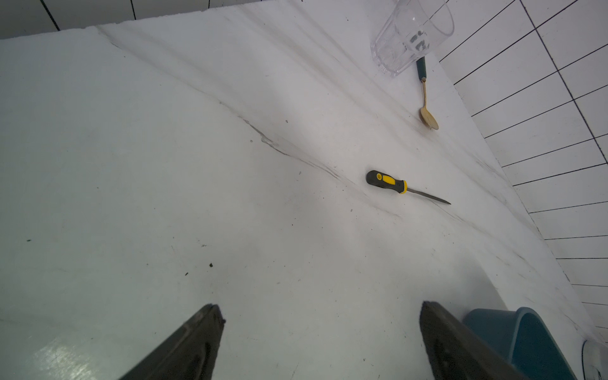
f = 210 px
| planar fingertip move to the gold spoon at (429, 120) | 19 cm to the right, then 3 cm up. |
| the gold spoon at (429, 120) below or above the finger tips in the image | Above. |
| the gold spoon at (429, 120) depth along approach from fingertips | 30 cm. |
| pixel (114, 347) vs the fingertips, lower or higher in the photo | Lower. |
